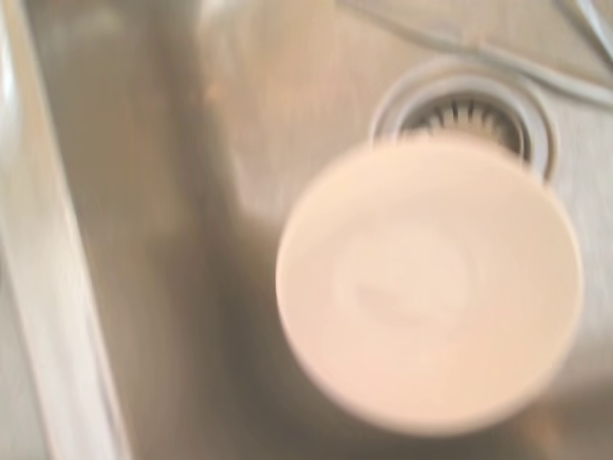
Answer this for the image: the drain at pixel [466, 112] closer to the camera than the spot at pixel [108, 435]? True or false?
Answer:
False.
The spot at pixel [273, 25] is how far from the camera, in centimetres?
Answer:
About 38.6 centimetres.
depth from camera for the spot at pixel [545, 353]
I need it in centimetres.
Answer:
About 29.3 centimetres.
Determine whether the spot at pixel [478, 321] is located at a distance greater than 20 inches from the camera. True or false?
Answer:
False.
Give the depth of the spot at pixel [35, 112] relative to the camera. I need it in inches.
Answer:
About 8.0 inches.
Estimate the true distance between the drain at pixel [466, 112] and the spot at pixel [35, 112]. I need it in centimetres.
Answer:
About 27.1 centimetres.
